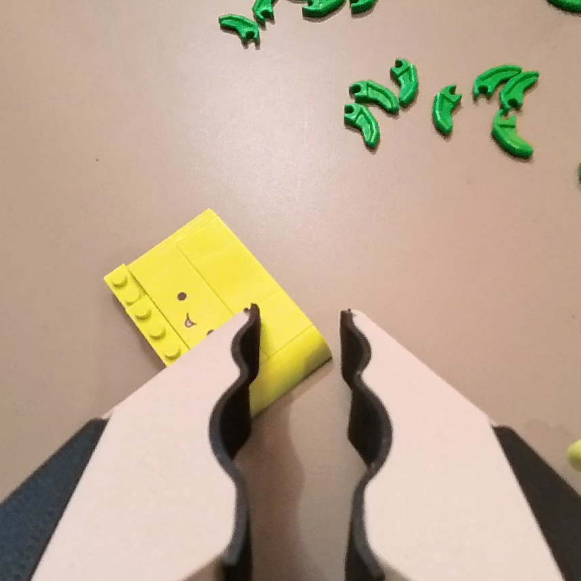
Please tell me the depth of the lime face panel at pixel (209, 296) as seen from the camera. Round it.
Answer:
Approx. 6 inches.
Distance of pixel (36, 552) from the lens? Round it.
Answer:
Approx. 3 inches.
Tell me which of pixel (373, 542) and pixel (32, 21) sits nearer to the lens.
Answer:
Pixel (373, 542).
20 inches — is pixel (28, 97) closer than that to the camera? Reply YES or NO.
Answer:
YES.
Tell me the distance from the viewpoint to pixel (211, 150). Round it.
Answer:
Approx. 8 inches.
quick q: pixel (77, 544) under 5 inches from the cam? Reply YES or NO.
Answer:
YES.
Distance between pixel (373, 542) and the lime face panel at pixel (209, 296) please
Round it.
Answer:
Approx. 4 inches.
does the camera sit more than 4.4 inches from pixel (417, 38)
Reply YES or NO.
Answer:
YES.
